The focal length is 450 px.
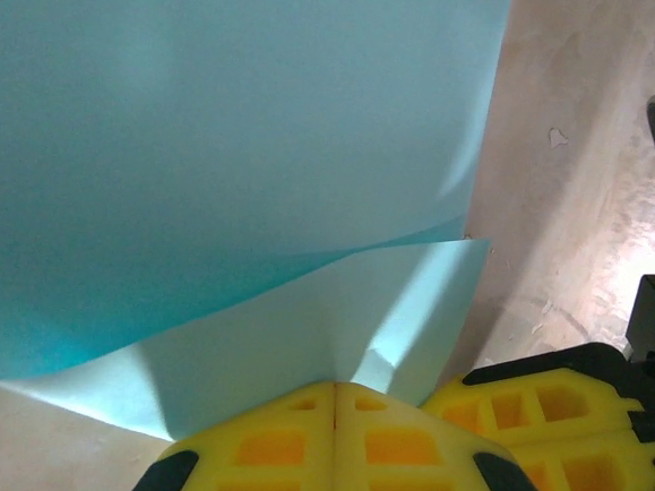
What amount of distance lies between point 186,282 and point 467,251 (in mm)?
75

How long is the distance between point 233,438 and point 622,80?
18.8 cm

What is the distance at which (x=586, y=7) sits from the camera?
0.426ft

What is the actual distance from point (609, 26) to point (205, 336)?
0.16 m

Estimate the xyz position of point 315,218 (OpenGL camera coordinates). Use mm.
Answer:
(-2, 5, -77)

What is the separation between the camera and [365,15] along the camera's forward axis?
7.3 cm

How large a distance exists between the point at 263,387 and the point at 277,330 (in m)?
0.01

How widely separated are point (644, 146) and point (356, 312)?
0.20 metres

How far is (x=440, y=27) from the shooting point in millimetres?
87

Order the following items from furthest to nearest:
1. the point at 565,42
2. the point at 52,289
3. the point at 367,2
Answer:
the point at 565,42, the point at 367,2, the point at 52,289

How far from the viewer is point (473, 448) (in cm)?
6.5

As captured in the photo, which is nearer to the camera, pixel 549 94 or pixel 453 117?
pixel 453 117

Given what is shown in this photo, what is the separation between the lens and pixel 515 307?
155mm

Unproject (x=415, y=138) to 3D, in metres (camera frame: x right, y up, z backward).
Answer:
(0.018, 0.022, -0.091)

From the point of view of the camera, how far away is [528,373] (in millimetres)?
115

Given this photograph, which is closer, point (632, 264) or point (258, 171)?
point (258, 171)

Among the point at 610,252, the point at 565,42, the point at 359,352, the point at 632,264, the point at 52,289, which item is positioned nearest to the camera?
the point at 52,289

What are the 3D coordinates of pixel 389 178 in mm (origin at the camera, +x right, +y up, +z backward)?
(12, 13, -88)

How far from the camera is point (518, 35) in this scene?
108 mm

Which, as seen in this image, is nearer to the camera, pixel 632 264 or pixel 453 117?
pixel 453 117

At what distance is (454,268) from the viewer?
111mm

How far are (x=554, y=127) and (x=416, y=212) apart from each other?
72 millimetres

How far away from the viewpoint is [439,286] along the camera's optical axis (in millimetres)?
108
